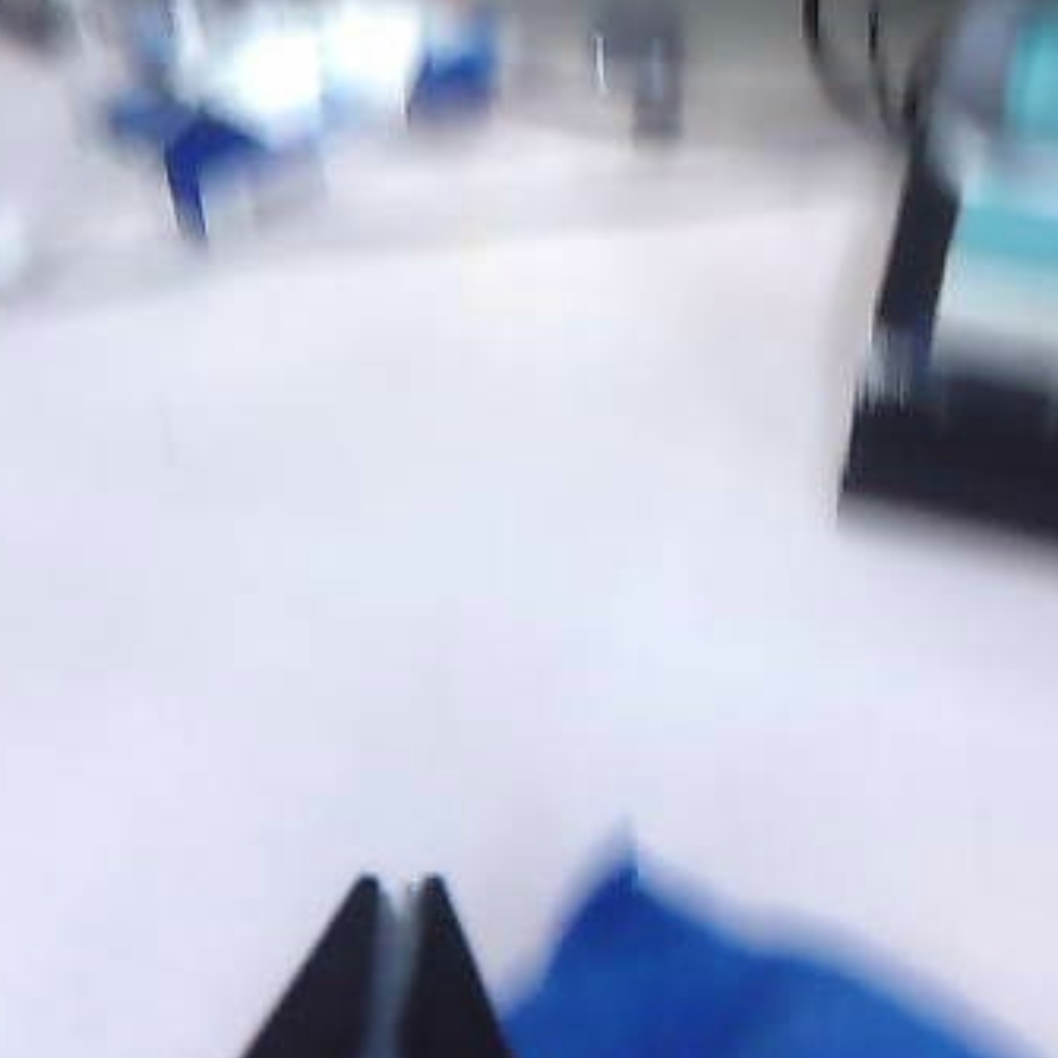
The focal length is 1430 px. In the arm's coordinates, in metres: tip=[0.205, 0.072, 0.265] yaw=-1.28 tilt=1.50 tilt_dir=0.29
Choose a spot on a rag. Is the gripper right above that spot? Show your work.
Rag: at (769, 1021)
Going straight down, the gripper lands: below the picture
Error right in the picture: about 0.052 m
Error up in the picture: about 0.098 m
Picture right, in the arm's axes = (cos(yaw), sin(yaw)) = (cos(-1.28), sin(-1.28)) = (0.287, -0.958)
Picture up, in the arm's axes = (-sin(yaw), cos(yaw)) = (0.958, 0.287)
Move = error right * picture right + error up * picture up = 0.052 * (0.287, -0.958) + 0.098 * (0.958, 0.287) = (0.109, -0.022) m
Target = tip + move = (0.205, 0.072) + (0.109, -0.022) = (0.314, 0.050) m
Length of the move = sqrt(0.109^2 + (-0.022)^2) = 0.111 m
Lined up (within 0.02 m)? 0.111 >= 0.02, so no
